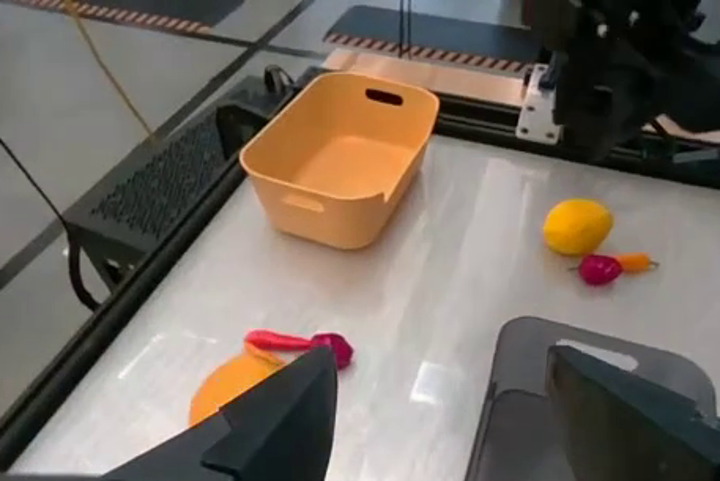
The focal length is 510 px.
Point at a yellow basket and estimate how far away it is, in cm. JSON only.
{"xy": [331, 160], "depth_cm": 59.6}
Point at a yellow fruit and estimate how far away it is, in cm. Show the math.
Location: (578, 219)
Edges: (544, 227), (610, 227)
Size in pixels = 610 - 544 = 66 px
True size ≈ 6.3 cm
Distance from the camera = focal length · true size / size in pixels = 510 · 6.3 / 66 = 48.7 cm
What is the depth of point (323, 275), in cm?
48.5
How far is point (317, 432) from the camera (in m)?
0.089
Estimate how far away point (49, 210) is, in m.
1.871
